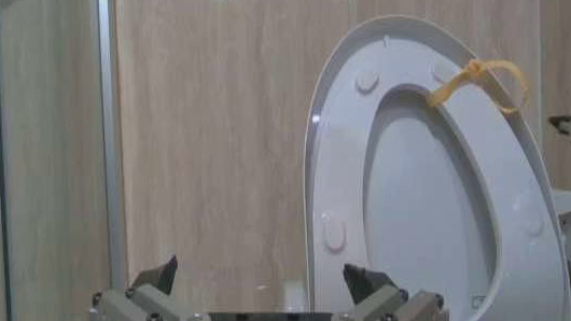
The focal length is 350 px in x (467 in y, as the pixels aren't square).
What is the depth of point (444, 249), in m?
0.585
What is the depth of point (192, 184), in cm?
88.0
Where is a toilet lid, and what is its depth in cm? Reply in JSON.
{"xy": [430, 196], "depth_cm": 59.6}
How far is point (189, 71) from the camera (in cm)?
88.0
